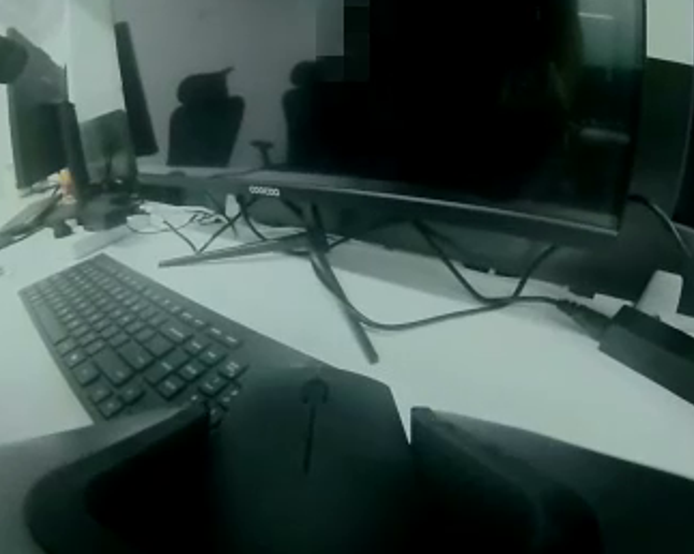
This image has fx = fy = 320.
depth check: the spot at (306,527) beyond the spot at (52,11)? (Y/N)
N.

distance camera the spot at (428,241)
About 15.3 inches.

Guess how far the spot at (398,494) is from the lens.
About 3.4 inches.

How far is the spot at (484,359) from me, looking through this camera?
About 10.2 inches.

